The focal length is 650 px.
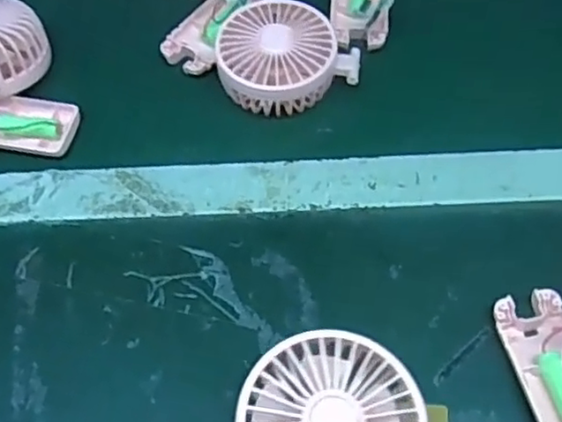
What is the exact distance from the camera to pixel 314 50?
1.530 feet

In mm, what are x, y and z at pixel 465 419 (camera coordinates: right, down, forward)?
(105, 118, 372)

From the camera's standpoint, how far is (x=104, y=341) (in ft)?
1.308

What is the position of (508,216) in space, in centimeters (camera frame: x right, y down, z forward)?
(15.2, 0.4, 43.8)

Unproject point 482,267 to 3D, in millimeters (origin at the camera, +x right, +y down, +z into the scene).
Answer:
(129, 37, 422)

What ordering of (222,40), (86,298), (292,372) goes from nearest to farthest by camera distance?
(292,372), (86,298), (222,40)

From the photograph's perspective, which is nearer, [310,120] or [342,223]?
[342,223]

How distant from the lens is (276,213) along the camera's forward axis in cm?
44.1

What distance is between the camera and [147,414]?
1.233ft

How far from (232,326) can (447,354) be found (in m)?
0.131

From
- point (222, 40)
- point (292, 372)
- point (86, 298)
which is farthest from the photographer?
point (222, 40)

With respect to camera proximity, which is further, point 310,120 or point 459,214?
point 310,120

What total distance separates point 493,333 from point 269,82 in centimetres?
22.1

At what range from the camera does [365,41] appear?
1.688 ft

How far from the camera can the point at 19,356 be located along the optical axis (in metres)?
0.393

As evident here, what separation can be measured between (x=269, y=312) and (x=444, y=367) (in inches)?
4.30

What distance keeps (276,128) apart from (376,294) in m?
0.151

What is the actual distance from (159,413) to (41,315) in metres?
0.101

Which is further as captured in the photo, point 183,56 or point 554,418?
point 183,56

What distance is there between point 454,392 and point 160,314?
18.3cm

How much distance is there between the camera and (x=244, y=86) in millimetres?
463

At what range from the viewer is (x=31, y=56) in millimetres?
485

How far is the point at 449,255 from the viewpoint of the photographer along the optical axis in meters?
0.429
